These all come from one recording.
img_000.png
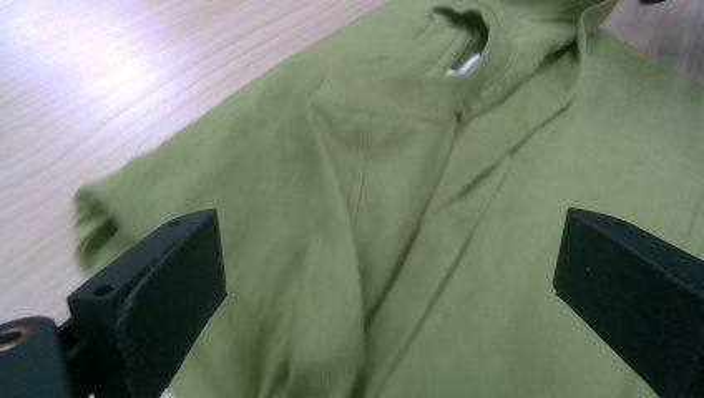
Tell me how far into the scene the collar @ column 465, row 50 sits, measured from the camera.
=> ~252 millimeters
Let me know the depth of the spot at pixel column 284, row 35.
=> ~251 millimeters
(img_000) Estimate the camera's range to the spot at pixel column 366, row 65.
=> ~231 millimeters
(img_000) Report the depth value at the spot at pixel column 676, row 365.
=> ~62 millimeters
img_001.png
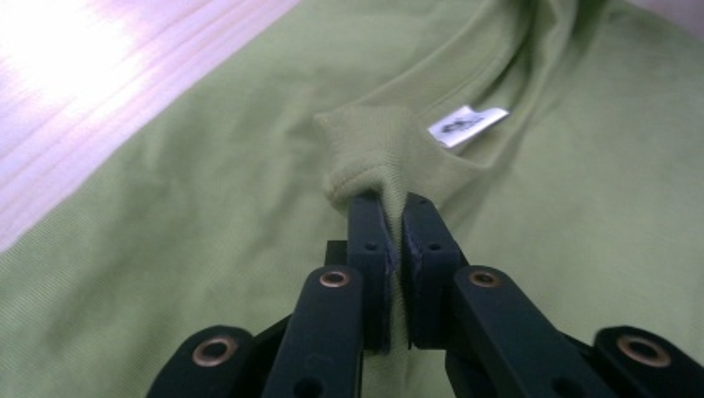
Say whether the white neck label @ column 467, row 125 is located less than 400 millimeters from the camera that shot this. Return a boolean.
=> True
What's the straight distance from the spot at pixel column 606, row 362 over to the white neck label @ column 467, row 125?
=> ~133 millimeters
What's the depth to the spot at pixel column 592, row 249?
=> ~160 millimeters
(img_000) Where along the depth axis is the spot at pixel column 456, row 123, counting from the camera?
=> ~218 millimeters
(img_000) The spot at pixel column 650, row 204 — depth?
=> ~206 millimeters
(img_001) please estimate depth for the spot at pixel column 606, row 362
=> ~55 millimeters
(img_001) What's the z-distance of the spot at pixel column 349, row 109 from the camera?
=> ~156 millimeters
